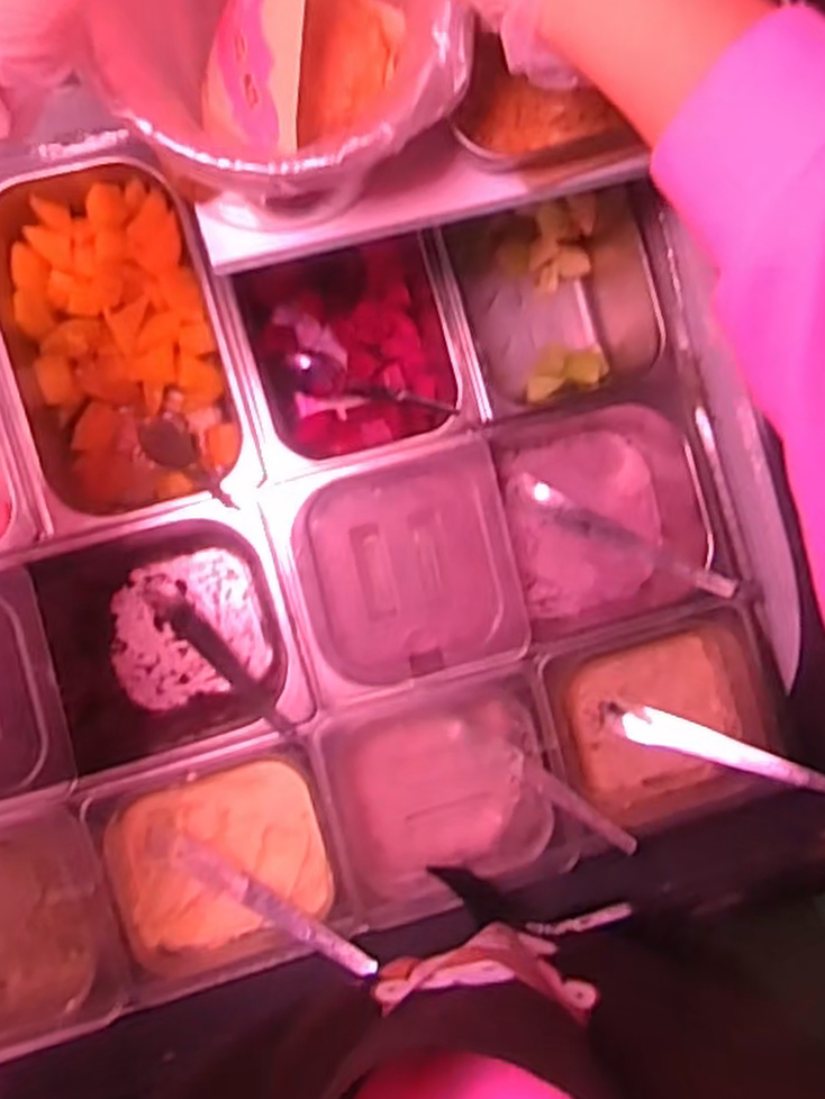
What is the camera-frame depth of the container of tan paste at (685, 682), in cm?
69.3
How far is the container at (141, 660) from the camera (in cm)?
67.5
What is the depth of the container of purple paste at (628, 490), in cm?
71.3
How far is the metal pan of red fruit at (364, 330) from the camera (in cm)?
68.5
